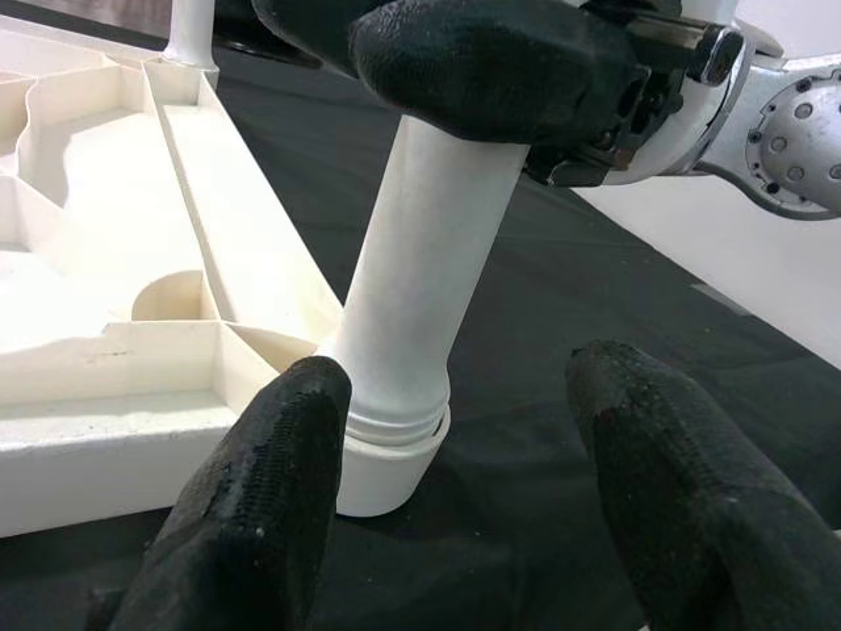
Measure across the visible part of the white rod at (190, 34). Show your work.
Real size ≈ 3.9 cm
Endpoints: (170, 34), (212, 34)
Size in the image = 212 - 170 = 42 px
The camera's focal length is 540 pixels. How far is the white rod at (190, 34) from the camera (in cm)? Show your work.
Depth = focal length · real size / size in the image = 540 · 3.9 / 42 = 50.1 cm
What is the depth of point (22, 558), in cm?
14.3
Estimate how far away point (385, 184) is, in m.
0.16
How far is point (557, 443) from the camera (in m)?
0.26
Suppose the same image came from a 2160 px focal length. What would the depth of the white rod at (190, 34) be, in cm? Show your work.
Depth = focal length · real size / size in the image = 2160 · 3.9 / 42 = 200.6 cm
